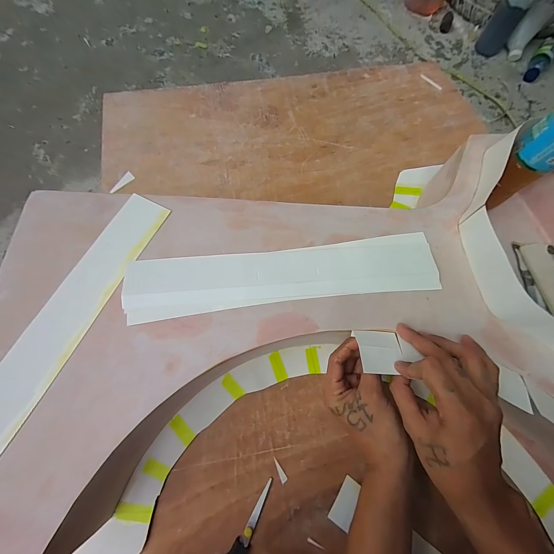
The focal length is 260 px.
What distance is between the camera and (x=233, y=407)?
15.22 inches

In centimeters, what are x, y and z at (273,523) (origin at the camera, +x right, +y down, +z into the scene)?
(-0.4, 32.6, 34.5)

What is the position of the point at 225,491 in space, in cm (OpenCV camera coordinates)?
(-7.1, 29.1, 35.4)

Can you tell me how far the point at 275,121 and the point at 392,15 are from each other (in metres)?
0.988

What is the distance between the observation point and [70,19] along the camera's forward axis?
97.3 cm

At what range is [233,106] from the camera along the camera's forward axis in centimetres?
56.1

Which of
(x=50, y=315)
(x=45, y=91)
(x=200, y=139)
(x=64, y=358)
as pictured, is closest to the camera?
(x=64, y=358)

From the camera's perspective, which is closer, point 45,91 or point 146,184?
point 146,184

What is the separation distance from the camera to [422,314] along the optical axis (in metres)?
0.302

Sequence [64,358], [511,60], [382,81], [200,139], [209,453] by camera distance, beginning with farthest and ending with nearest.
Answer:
[511,60] > [382,81] > [200,139] > [209,453] > [64,358]

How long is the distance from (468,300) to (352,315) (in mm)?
141

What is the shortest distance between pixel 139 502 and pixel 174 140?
0.619 metres

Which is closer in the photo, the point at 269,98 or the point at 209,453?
the point at 209,453

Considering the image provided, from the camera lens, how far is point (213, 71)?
3.021 feet

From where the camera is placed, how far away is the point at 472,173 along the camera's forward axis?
376 mm

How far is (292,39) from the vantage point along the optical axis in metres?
0.983

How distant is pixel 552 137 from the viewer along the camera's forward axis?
0.311 metres

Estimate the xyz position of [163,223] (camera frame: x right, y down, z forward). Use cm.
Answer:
(-14.0, -6.5, 32.1)

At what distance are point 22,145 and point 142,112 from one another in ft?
1.996

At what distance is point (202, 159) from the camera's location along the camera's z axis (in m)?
0.522

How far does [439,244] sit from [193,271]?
0.308m

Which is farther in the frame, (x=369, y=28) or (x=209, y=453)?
(x=369, y=28)

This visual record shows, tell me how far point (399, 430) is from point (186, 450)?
28.5 cm
